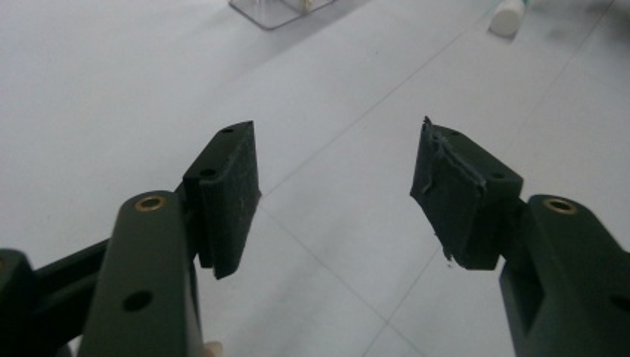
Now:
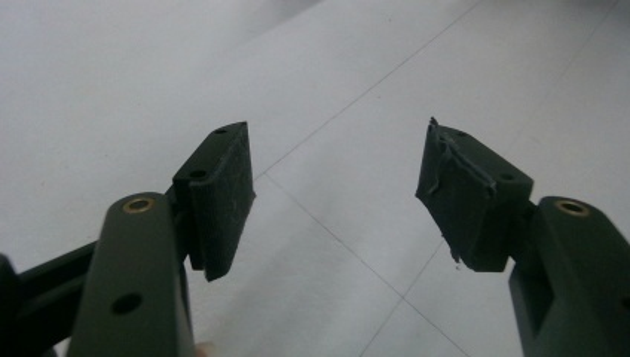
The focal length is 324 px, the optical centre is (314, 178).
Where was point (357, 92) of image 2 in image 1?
[345, 124]
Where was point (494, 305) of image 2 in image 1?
[474, 329]
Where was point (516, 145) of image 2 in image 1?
hidden
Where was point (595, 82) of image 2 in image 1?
[570, 110]
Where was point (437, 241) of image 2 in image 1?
[420, 267]
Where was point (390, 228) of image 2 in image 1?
[375, 255]
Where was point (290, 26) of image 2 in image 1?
[283, 59]
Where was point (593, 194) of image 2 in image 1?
hidden
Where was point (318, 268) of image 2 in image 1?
[307, 295]
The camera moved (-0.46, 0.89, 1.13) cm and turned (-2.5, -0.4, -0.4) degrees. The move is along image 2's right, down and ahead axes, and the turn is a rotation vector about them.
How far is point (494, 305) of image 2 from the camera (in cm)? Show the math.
In image 1: (474, 329)
Lens distortion: small
Without the rotation = (474, 329) rotated by (2.5, 0.4, 0.4) degrees = (473, 314)
Disparity in x = 473 - 494 = -21 px
Pixels from centre = 473 - 314 = 159 px
Depth = (focal length * move right - pixels from centre * move ahead) / disparity = (324 * (-0.46) - 159 * 1.13) / (-21) = (-149.04 - 179.67) / (-21) = -328.71 / (-21) = 15.7 cm
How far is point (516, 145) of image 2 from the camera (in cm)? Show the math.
In image 1: hidden, so can't triangulate
Estimated depth: about 20.6 cm
